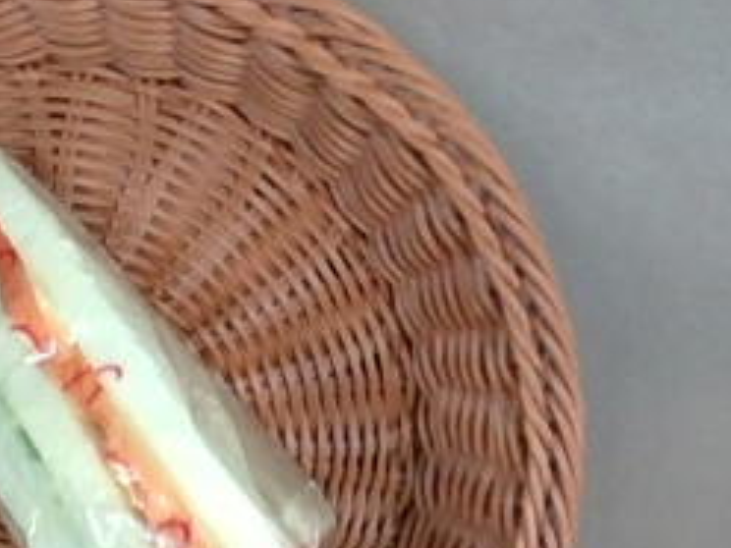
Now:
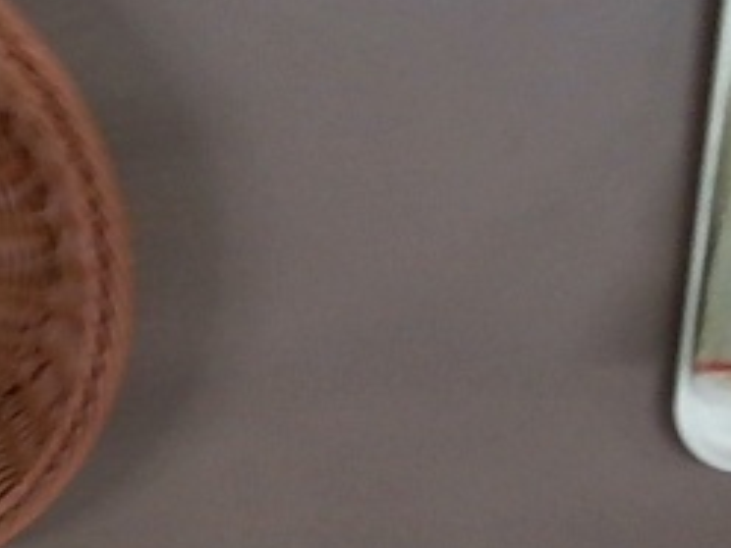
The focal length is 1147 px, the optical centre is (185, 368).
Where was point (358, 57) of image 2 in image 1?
out of view
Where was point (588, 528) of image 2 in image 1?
out of view
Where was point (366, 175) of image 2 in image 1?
out of view
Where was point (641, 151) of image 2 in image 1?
out of view
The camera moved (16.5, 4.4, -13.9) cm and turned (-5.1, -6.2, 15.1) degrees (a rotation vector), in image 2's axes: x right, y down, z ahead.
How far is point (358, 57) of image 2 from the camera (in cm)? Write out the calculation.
Same point in image 1: out of view, so can't triangulate
Depth by eye ≈ 46.3 cm
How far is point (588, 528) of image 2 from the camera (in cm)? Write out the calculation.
Same point in image 1: out of view, so can't triangulate
Depth by eye ≈ 53.0 cm
